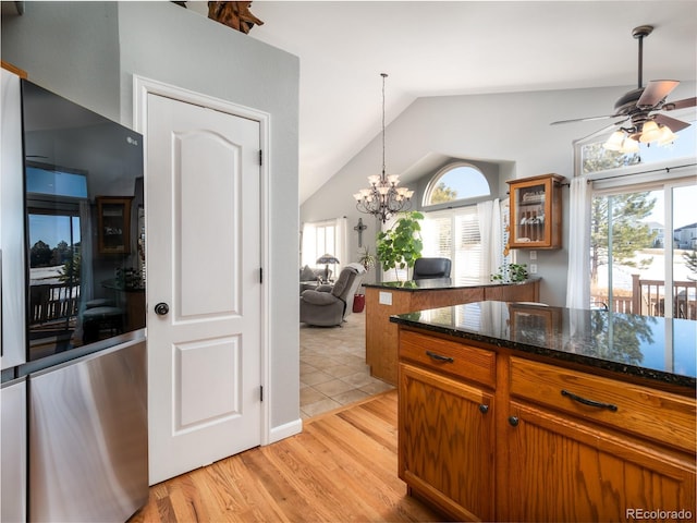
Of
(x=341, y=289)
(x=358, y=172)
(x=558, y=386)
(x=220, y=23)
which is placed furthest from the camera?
(x=358, y=172)

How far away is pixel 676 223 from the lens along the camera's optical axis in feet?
11.4

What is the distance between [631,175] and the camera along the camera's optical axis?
373 cm

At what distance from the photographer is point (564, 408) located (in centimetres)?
105

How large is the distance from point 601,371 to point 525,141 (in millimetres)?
4329

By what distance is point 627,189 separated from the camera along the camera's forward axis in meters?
3.79

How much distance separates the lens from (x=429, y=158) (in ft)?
19.9

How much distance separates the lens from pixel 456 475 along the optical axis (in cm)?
136

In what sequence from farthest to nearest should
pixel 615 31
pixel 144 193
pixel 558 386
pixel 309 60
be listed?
pixel 309 60 > pixel 615 31 > pixel 144 193 > pixel 558 386

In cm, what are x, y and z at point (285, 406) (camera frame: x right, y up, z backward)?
(-41, -95, -220)

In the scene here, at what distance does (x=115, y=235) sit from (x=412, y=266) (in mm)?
5549

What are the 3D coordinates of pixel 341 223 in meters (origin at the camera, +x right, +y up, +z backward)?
(-0.17, 0.91, -8.14)

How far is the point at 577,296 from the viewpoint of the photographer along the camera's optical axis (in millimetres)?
3949

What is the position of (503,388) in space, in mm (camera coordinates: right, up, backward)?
(558, -456, -1215)

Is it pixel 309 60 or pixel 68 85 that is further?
pixel 309 60

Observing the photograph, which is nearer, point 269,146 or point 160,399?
point 160,399

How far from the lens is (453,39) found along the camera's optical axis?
3.19 metres

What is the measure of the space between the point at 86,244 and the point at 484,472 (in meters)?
1.71

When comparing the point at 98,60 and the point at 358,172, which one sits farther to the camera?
the point at 358,172

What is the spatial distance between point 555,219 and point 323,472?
12.7ft

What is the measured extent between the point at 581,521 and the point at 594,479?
150 millimetres

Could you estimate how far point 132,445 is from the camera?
1.49m

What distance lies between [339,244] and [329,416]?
5.93 meters
